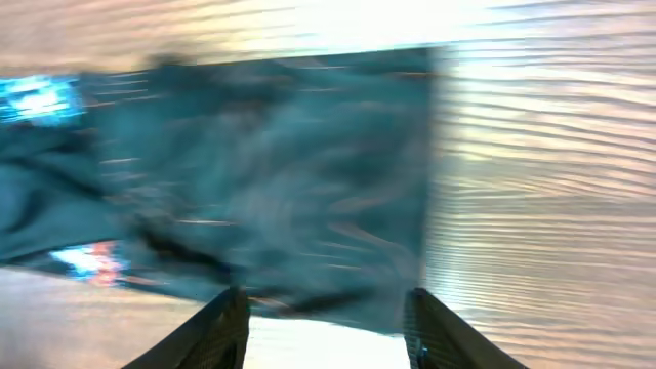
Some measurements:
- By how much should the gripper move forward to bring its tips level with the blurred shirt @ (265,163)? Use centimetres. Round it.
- Approximately 15 cm.
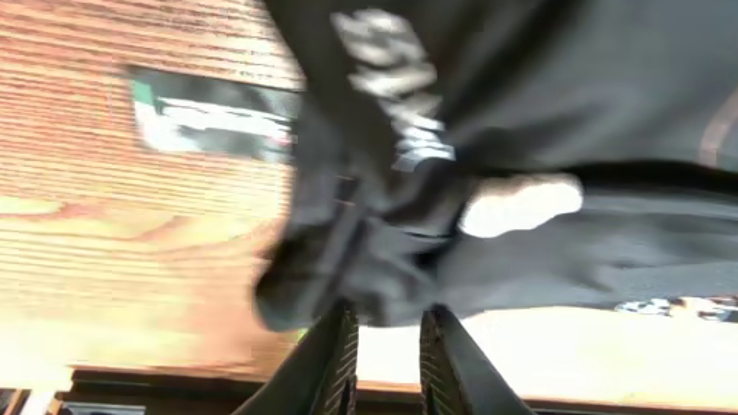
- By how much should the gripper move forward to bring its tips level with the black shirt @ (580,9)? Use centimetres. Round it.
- Approximately 4 cm.
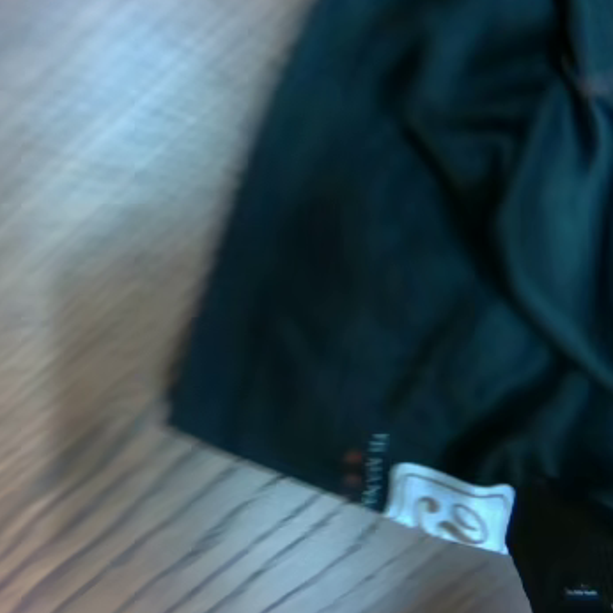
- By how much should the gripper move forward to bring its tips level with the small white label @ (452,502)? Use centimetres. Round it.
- Approximately 5 cm.
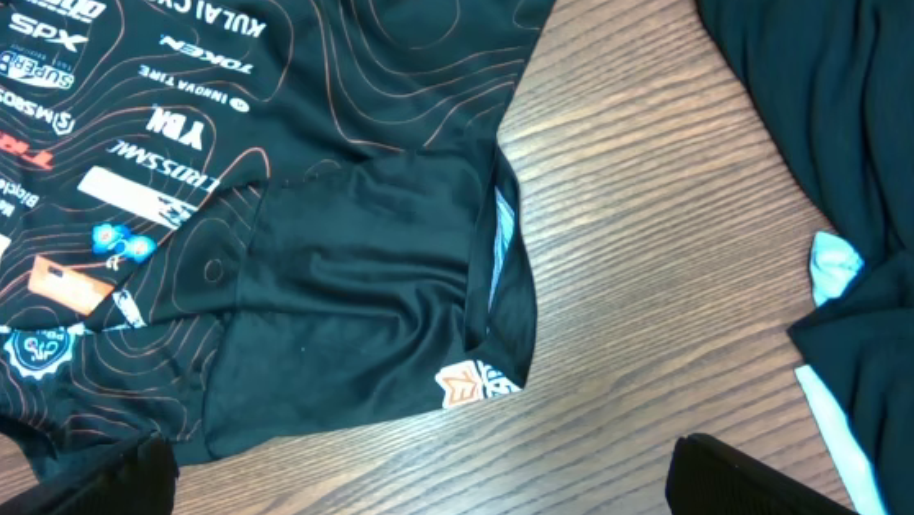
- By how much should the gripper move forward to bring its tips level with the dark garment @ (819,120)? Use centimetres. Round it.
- Approximately 23 cm.
